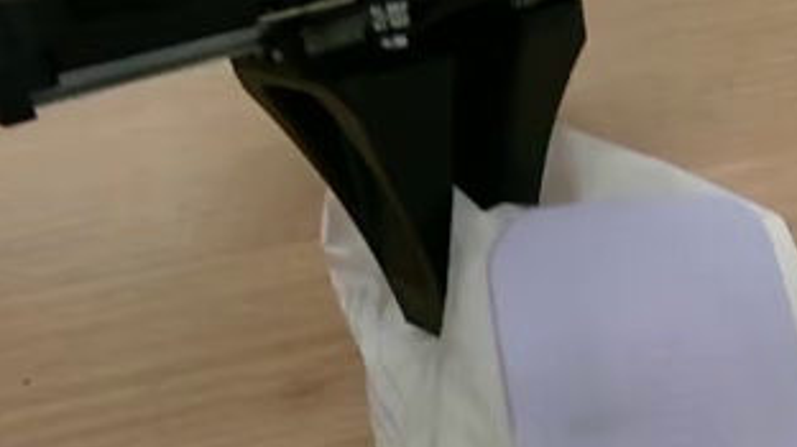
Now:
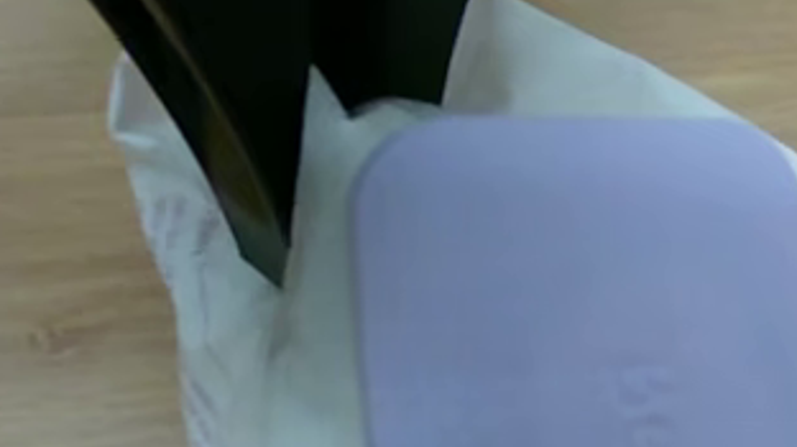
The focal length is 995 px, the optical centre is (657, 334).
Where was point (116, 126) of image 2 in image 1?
[326, 244]
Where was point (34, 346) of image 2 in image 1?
[286, 396]
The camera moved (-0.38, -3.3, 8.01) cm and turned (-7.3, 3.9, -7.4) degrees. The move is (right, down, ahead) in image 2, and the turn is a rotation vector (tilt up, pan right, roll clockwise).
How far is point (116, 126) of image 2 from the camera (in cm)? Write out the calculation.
Match in image 1: (326, 244)
Lens distortion: small
With the camera's turn undone = (326, 244) rotated by (7.3, -3.9, 7.4) degrees = (264, 61)
Shift in x = 264 − 116 = 148 px
Pixels from centre = 264 − 657 = -393 px
Depth = (focal length × move right − pixels from centre × move ahead) ÷ shift = (995 × (-0.38) − (-393) × 8.01) ÷ 148 = (-378.1 − (-3147.93)) ÷ 148 = 2769.83 ÷ 148 = 18.7 cm
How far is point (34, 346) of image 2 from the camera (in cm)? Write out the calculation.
Match in image 1: (286, 396)
Lens distortion: too large to triangulate
Depth ≈ 18.1 cm
